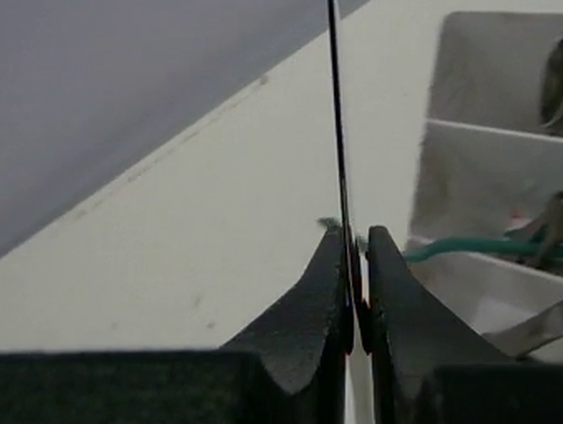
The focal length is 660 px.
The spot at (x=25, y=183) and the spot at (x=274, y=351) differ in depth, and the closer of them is the spot at (x=274, y=351).
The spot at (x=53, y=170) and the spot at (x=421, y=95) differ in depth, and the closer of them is the spot at (x=421, y=95).
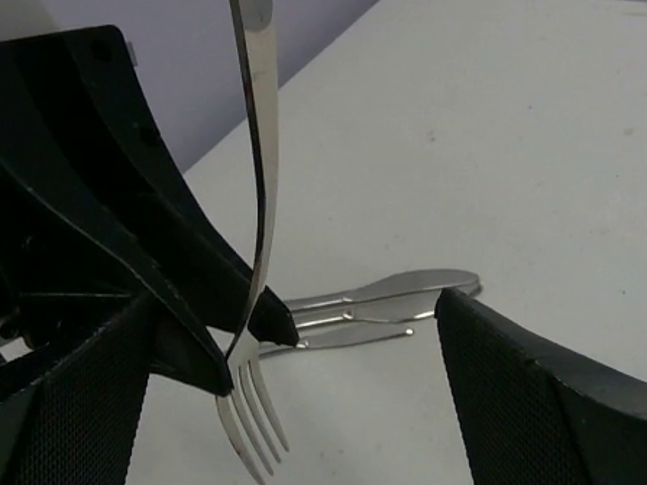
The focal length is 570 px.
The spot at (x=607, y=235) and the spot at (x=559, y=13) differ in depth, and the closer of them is the spot at (x=607, y=235).
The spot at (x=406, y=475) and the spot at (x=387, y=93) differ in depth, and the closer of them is the spot at (x=406, y=475).
